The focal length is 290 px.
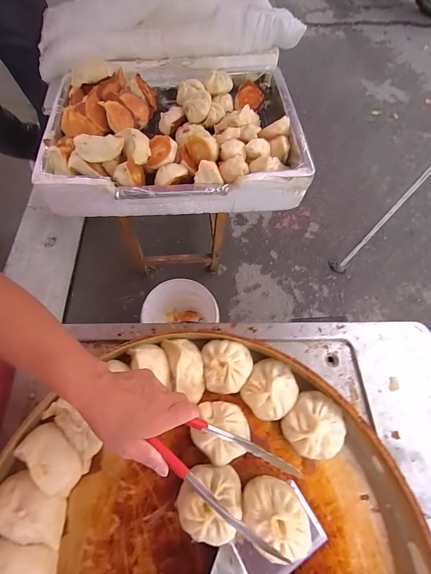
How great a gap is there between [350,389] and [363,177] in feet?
5.091

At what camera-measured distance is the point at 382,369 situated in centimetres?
55.2

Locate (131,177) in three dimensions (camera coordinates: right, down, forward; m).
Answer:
(-0.184, -0.239, 0.590)

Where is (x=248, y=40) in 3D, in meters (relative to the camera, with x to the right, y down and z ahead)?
(0.090, -0.694, 0.757)

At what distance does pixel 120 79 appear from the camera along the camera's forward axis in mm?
691

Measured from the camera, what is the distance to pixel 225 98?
746 millimetres

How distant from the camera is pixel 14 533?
358mm

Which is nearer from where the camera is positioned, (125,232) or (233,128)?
(233,128)

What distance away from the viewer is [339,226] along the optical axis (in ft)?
5.041

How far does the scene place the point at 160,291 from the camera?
1.056 meters

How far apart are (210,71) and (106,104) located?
0.296 m

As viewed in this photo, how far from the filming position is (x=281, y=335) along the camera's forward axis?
1.838ft

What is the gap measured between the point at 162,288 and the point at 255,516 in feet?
2.483

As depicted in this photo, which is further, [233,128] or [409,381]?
[233,128]

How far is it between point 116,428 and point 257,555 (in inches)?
10.20

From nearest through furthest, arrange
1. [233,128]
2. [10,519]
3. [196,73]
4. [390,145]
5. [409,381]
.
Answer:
1. [10,519]
2. [409,381]
3. [233,128]
4. [196,73]
5. [390,145]

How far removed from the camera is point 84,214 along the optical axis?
0.643 meters

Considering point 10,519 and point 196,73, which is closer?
point 10,519

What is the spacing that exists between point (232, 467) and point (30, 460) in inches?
10.49

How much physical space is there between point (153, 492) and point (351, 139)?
6.840 ft

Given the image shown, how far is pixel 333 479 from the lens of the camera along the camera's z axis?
44.9 cm

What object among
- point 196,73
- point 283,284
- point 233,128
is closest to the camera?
point 233,128

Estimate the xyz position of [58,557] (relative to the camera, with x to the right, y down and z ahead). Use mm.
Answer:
(-197, 330, 376)
